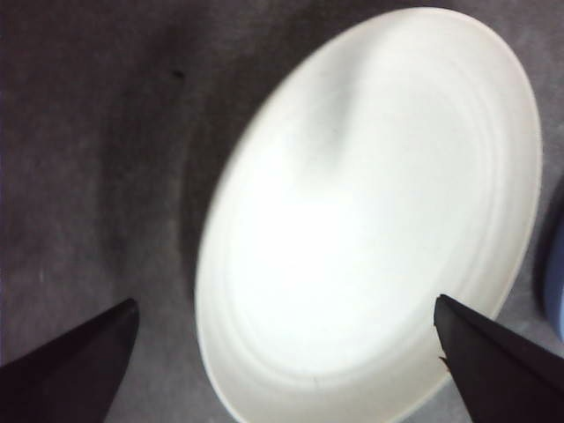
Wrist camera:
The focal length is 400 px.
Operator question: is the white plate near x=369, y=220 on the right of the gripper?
Yes
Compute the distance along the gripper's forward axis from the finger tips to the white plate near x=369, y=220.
~8.1 cm
